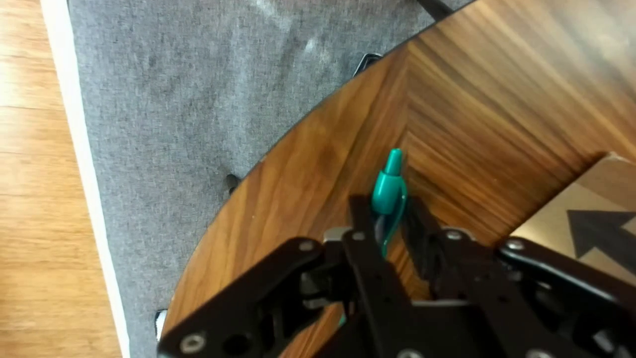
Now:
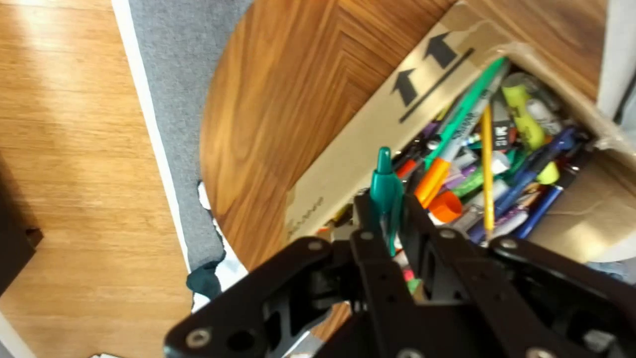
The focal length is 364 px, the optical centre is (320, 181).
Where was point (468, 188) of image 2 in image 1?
out of view
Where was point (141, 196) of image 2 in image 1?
[86, 313]
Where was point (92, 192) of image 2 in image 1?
[23, 311]
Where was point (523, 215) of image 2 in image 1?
out of view
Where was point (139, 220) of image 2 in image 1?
[80, 343]
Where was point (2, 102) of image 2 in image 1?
out of view
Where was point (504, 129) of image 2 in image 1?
out of view
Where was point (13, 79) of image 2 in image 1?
out of view
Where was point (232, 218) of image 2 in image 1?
out of view
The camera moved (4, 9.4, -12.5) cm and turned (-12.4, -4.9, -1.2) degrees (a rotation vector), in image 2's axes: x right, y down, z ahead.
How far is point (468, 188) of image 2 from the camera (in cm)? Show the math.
Same point in image 1: out of view, so can't triangulate
Estimated depth ≈ 33.4 cm
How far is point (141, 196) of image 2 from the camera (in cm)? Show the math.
Same point in image 1: (86, 313)
Lens distortion: small
With the camera's turn undone = (86, 313) rotated by (12.4, 4.9, 1.2) degrees = (136, 221)
Disparity in y = 221 − 196 = 25 px
Pixels from centre = 221 − 181 = 40 px
Depth = (focal length × move down − pixels from centre × move ahead) / disparity = (364 × 9.4 − 40 × (-12.5)) / 25 = (3421.6 − (-500)) / 25 = 3921.6 / 25 = 156.9 cm
